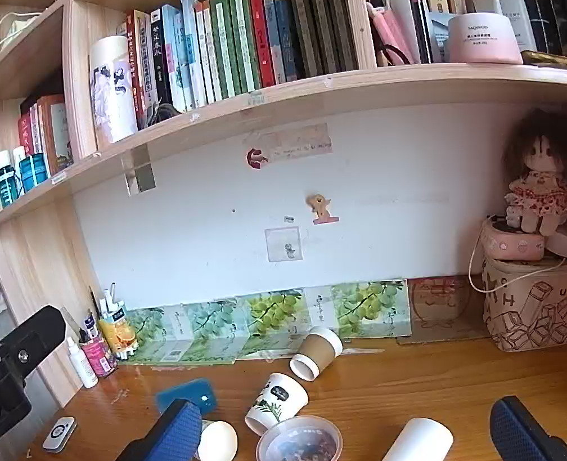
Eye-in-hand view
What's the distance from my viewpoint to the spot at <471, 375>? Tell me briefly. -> Close to 46.7 cm.
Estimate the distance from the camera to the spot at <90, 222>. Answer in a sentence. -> The depth is 81.6 cm.
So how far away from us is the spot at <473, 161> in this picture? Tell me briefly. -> About 56.4 cm.
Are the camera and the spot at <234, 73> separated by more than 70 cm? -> no
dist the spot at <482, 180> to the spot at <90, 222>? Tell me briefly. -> Estimated: 90.8 cm.
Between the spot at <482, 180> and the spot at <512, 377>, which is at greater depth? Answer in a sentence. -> That would be the spot at <482, 180>.
